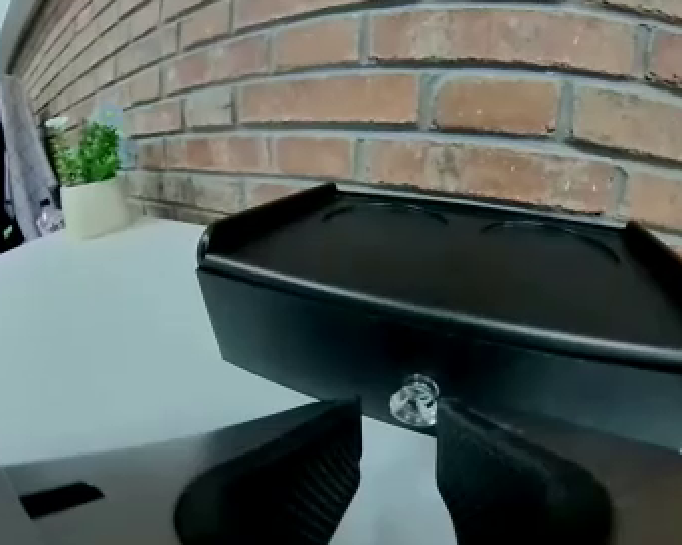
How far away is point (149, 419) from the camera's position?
151 mm

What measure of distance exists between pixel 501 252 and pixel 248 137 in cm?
34.3

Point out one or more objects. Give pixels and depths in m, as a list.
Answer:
- small shiny knob (417,399): 0.111 m

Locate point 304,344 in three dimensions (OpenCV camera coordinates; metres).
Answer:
(-0.017, 0.034, 0.142)

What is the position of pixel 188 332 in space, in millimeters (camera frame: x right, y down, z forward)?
(-115, 46, 220)

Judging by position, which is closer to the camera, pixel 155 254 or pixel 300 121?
pixel 300 121

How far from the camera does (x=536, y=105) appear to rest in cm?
19.6

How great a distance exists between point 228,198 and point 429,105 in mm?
312

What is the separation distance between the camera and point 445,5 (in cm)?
19.6

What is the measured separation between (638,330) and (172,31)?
61.9 cm

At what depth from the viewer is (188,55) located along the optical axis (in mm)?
368

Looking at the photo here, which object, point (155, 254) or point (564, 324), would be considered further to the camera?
point (155, 254)

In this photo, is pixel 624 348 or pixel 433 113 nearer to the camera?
pixel 624 348

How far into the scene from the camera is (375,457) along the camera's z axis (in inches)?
4.96

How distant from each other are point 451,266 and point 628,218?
0.203 meters

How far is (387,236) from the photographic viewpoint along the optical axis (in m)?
0.168

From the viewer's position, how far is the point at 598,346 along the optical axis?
7.9 centimetres

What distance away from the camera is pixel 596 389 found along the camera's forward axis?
0.080m
